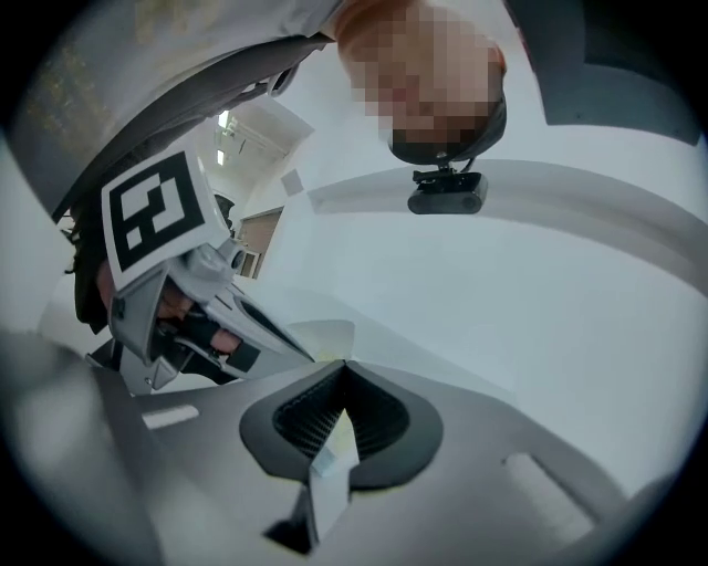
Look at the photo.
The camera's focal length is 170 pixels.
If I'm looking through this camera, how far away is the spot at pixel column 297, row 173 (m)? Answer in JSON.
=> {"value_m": 1.282}
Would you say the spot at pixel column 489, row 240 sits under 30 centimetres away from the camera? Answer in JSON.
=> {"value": false}
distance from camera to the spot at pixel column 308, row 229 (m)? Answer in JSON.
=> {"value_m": 1.487}
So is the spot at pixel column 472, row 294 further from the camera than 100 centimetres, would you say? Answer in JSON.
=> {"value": false}
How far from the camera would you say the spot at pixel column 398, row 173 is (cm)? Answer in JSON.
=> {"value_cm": 76.3}
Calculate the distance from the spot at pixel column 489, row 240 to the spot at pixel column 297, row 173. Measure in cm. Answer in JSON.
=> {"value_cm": 149.0}
